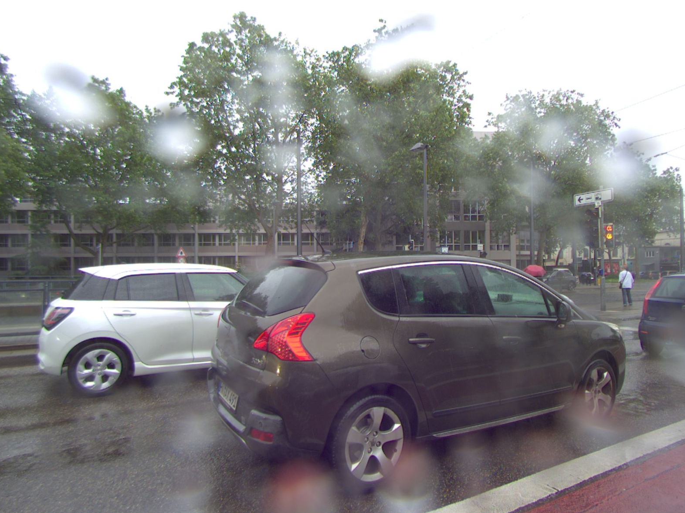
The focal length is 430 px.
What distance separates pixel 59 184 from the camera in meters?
42.4

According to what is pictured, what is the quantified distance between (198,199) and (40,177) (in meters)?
16.5

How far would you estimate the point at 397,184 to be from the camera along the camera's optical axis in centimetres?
3254

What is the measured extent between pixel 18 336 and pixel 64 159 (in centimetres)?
4333

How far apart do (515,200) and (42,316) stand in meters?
45.5

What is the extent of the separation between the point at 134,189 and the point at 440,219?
34000 mm

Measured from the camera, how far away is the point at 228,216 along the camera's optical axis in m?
43.5

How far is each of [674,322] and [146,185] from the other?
178 ft

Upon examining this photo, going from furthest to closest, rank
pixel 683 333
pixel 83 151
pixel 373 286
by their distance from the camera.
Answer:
pixel 83 151 → pixel 683 333 → pixel 373 286

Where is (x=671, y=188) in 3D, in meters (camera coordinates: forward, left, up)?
(68.46, -52.95, 10.54)

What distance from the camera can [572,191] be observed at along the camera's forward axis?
16699 millimetres

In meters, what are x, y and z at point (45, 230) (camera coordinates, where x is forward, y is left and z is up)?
(56.51, 38.70, 3.26)

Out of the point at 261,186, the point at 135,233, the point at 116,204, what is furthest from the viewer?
the point at 116,204

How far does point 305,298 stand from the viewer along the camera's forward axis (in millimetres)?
2774

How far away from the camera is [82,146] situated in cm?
4532

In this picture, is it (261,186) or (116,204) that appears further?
(116,204)

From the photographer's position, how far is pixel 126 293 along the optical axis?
17.3ft

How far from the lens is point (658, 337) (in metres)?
6.94

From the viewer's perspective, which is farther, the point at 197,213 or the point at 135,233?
the point at 135,233

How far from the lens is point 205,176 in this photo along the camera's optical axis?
3351 cm

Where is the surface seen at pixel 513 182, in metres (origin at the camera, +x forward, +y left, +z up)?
(50.59, -20.25, 8.42)

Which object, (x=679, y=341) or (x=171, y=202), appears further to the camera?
(x=171, y=202)

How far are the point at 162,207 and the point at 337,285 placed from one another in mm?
51922
